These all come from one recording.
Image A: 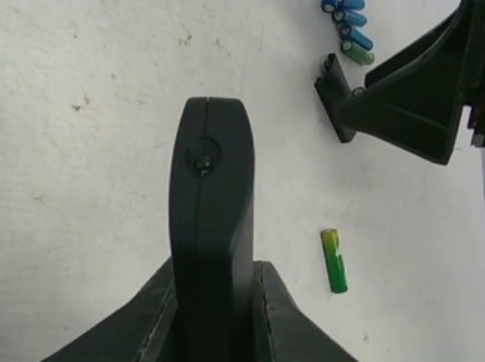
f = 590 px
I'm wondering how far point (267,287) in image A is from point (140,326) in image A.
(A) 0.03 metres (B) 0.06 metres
(A) 0.03 metres
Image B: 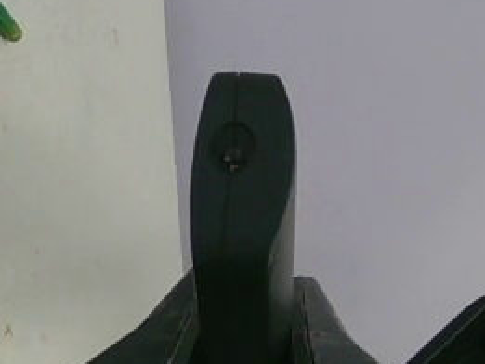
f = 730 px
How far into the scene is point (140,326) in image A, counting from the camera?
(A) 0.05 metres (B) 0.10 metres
(B) 0.10 metres
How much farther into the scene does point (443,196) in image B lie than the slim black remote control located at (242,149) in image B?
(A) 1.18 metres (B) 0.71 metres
(B) 0.71 metres
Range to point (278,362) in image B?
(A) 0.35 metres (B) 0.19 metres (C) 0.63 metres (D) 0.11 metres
(D) 0.11 metres
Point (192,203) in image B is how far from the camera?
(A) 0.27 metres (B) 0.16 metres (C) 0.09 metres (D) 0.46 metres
(C) 0.09 metres
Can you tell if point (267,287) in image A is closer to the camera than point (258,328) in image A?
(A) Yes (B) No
(B) No
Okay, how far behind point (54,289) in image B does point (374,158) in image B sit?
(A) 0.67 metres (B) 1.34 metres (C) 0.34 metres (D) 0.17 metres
(C) 0.34 metres
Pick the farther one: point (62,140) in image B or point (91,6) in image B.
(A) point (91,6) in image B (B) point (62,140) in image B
(A) point (91,6) in image B
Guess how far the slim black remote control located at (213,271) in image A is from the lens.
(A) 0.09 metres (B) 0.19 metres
(A) 0.09 metres
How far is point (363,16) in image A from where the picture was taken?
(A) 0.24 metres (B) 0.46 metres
(B) 0.46 metres
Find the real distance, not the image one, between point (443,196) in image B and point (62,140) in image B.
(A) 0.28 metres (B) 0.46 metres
(B) 0.46 metres
